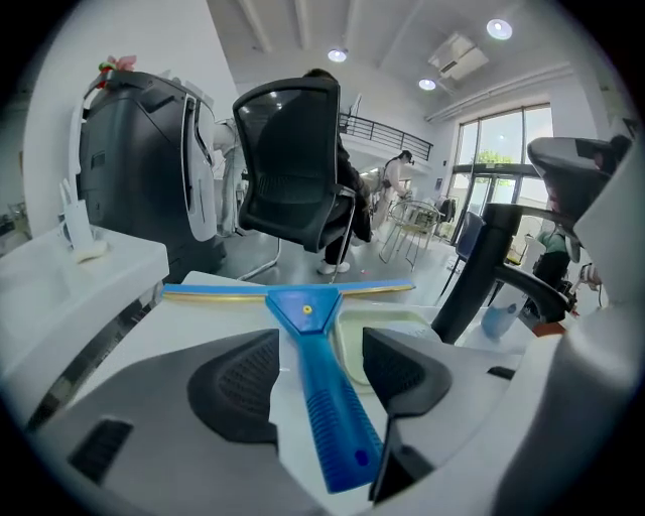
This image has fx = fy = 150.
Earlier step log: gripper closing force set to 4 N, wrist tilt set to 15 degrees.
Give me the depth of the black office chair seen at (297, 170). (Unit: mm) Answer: 553mm.
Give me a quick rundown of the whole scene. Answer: A gripper is over a white table with a blue squeegee-like tool and a pale shallow tray between its jaws. Behind it is a bright, high-ceilinged room with a black mesh-backed chair, a big dark machine on the left and tall windows on the right. A few people are around in the background.
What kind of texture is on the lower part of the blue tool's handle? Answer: It has a row of raised ridges running across the grip.
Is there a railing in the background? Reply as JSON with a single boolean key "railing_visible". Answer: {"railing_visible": true}
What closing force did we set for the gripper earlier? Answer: The gripper closing force was set to 4 N.
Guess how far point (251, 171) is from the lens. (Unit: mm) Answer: 640mm.
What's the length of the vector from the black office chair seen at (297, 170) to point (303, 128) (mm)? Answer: 162mm.
